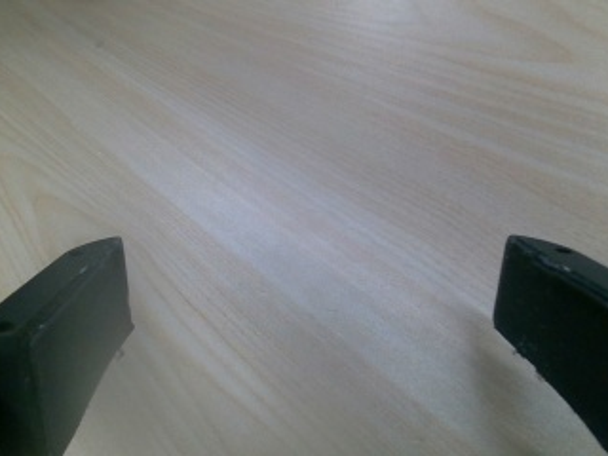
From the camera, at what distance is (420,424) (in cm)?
11.6

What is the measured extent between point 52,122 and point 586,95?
229 millimetres

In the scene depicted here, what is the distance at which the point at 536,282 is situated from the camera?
83mm

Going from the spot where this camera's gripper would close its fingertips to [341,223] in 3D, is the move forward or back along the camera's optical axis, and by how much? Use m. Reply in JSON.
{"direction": "forward", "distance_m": 0.034}

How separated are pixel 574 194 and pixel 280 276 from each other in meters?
0.099

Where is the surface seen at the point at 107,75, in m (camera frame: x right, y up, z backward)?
(-0.101, 0.079, -0.205)

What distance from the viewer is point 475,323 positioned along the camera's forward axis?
0.126 m

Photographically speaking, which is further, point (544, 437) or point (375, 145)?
point (375, 145)

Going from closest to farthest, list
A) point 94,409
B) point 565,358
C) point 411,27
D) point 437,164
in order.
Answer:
point 565,358
point 94,409
point 437,164
point 411,27

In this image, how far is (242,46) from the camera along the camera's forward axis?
19.6 centimetres

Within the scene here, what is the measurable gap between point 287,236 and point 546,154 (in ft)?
0.305

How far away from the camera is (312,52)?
0.612 ft

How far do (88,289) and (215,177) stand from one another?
9.3 cm

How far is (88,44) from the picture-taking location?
22.0cm

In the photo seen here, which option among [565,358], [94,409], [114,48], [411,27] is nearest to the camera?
[565,358]

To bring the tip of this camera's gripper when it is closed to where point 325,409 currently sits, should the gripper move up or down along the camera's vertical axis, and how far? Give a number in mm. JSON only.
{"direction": "down", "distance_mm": 47}

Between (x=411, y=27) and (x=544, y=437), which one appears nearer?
(x=544, y=437)

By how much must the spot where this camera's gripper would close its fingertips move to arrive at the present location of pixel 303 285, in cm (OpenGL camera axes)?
(-0.1, -1.3, -2.6)

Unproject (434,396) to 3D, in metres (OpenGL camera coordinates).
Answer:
(0.036, -0.047, -0.119)

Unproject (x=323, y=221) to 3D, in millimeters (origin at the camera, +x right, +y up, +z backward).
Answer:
(7, 2, -148)

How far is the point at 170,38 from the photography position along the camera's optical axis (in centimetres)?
20.9

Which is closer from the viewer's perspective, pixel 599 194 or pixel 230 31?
pixel 599 194

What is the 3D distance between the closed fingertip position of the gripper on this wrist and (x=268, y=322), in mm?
35

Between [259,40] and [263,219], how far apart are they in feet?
0.318

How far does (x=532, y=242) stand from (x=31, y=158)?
20.4 centimetres

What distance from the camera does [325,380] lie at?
0.125 m

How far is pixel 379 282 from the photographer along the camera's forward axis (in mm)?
136
